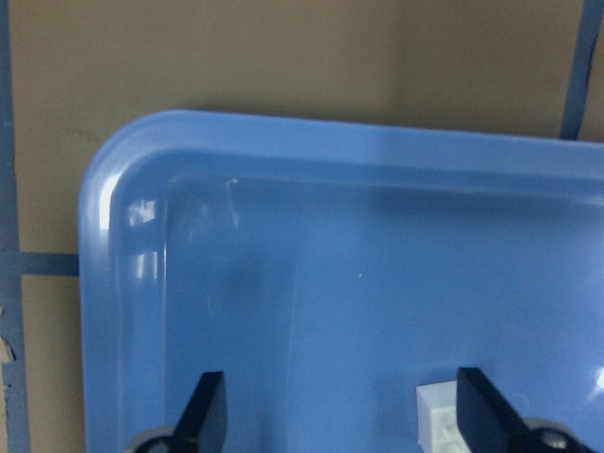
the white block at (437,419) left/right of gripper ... right
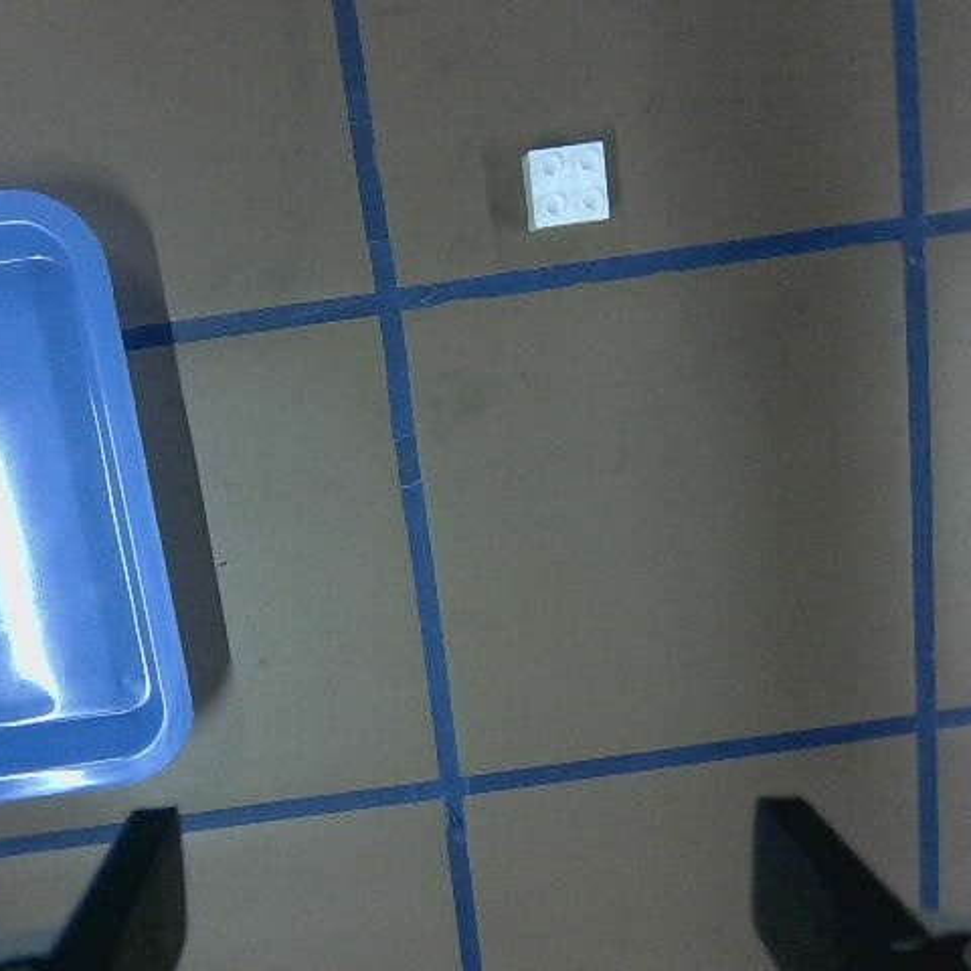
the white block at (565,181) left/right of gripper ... right
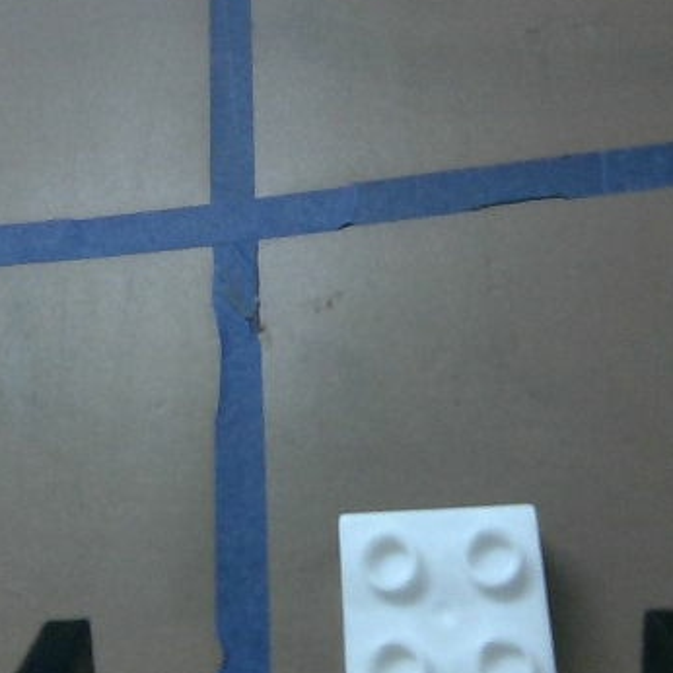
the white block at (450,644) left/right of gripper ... right
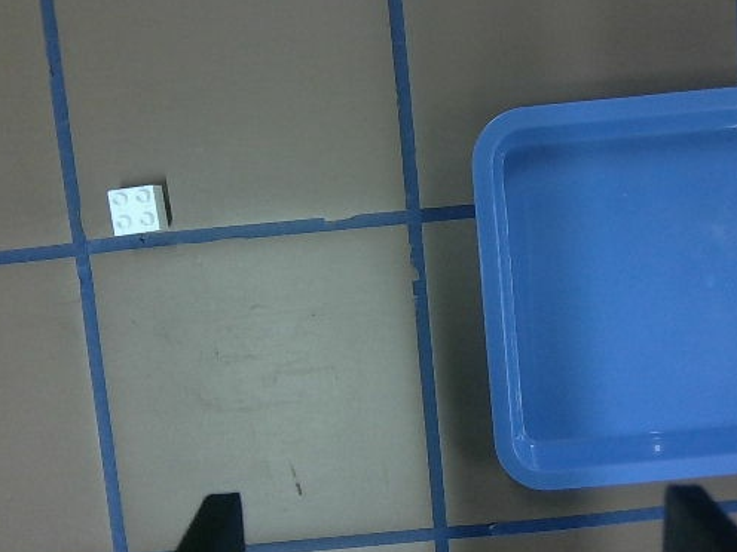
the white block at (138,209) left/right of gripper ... left
